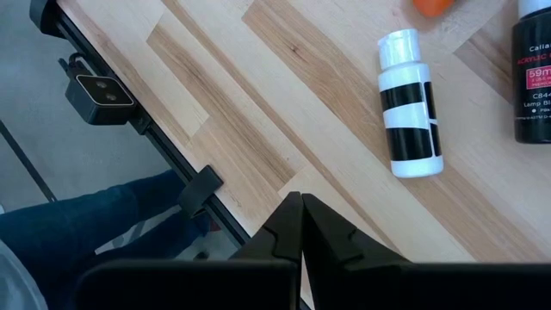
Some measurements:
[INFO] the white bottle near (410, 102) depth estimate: 18.3 cm
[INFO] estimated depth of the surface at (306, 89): 24.0 cm
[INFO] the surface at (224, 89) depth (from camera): 26.9 cm
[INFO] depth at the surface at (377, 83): 21.9 cm
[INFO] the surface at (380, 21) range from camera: 21.4 cm
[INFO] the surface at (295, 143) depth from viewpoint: 25.0 cm
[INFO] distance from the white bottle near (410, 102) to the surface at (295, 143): 10.0 cm
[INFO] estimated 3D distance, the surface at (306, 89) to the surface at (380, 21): 7.6 cm
